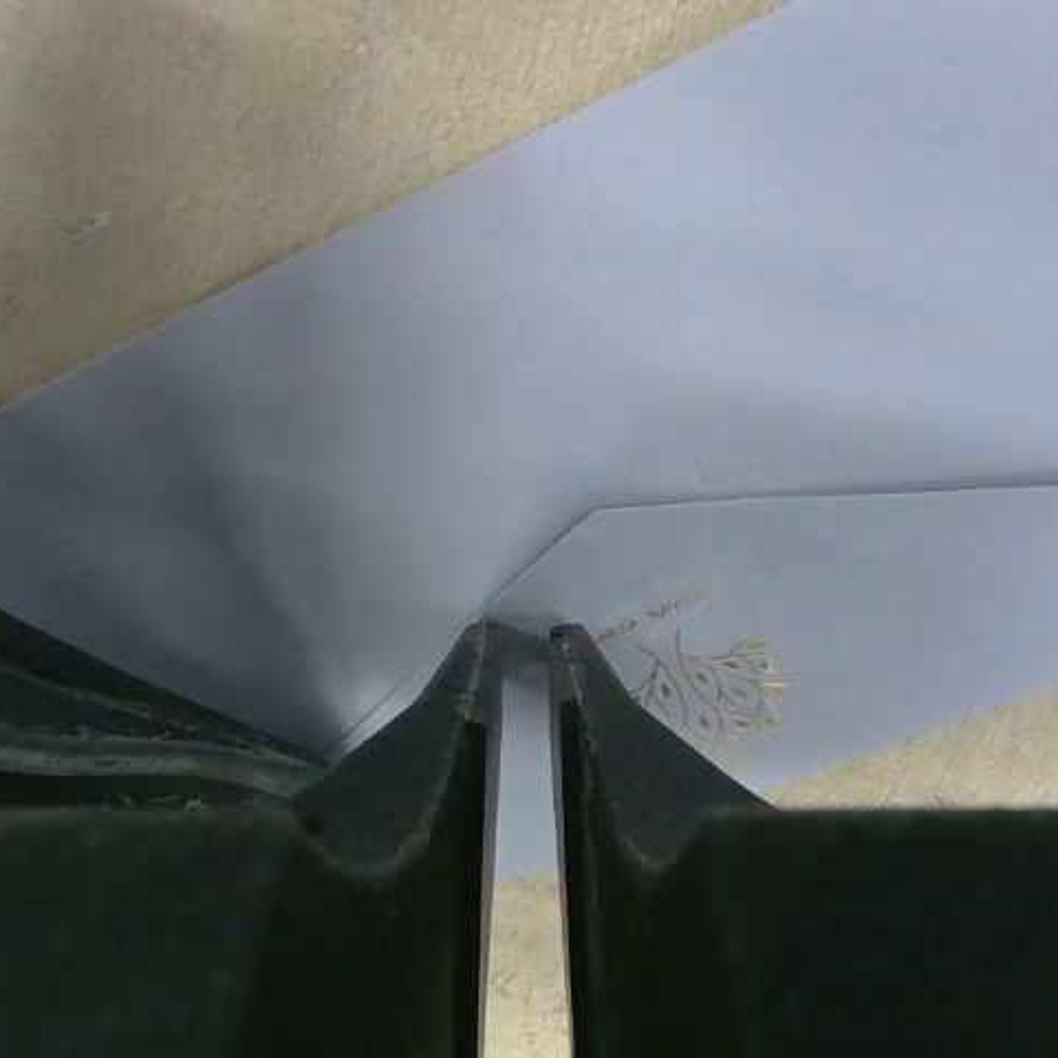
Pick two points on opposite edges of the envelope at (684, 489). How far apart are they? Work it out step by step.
Physical size ≈ 11.0 cm
Endpoints: (557, 123), (784, 777)
Size in the image = √((784 - 557)² + (777 - 123)²) = 692 px
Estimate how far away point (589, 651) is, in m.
0.148
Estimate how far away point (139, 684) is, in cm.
13.5
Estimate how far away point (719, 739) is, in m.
0.161
